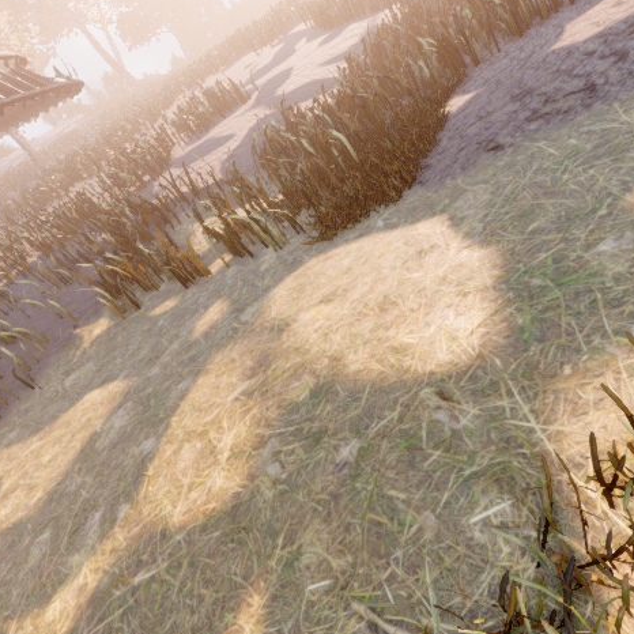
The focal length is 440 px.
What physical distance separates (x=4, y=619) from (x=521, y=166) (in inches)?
268

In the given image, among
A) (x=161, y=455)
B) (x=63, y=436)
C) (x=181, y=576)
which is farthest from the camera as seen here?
(x=63, y=436)

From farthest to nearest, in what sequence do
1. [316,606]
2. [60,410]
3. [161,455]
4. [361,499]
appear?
[60,410], [161,455], [361,499], [316,606]

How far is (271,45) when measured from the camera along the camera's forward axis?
987 inches

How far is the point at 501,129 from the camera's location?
18.7ft

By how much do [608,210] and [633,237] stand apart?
45cm

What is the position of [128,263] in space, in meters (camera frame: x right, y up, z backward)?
(-4.15, 1.23, -9.77)

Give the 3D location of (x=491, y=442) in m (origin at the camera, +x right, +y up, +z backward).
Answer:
(1.02, -0.72, -2.55)

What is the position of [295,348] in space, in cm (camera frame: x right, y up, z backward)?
(-22, -32, -475)

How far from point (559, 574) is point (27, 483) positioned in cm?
714

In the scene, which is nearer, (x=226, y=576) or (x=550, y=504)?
(x=550, y=504)

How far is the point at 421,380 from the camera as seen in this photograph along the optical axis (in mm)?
3258

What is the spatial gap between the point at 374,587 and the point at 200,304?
21.0 ft

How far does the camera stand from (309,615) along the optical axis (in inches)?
99.0

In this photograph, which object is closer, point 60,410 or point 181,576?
point 181,576

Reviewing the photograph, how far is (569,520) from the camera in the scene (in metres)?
2.04

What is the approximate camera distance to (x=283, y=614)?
2.62m

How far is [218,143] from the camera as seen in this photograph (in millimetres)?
15473

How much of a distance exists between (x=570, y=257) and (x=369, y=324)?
182 centimetres

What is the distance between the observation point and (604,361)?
2464 millimetres

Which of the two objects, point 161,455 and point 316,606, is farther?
point 161,455

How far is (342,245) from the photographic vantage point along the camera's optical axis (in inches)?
240

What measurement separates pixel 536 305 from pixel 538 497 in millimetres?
1406
